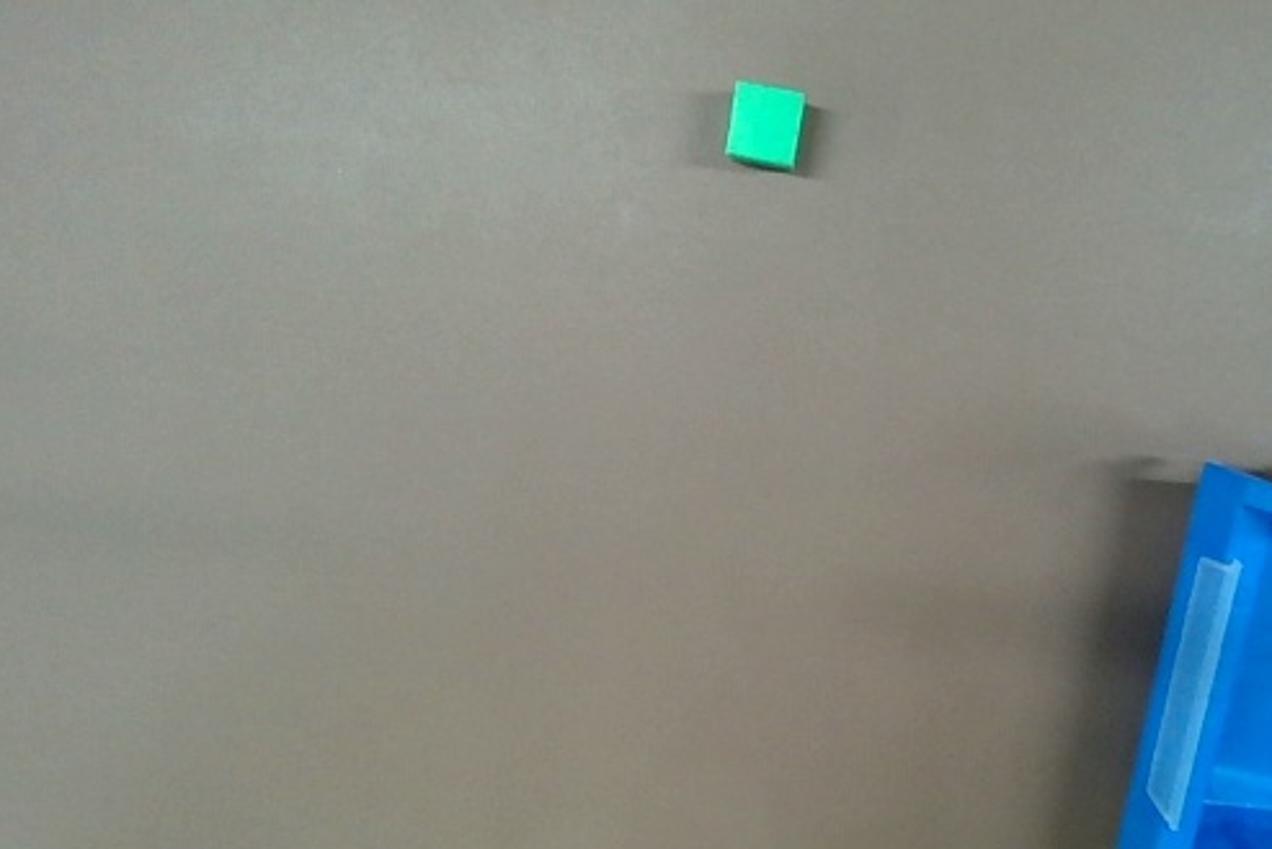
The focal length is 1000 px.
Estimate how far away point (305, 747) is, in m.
0.649
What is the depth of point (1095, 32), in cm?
50.9
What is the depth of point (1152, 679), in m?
0.608
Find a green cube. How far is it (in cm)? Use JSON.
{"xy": [765, 122], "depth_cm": 49.7}
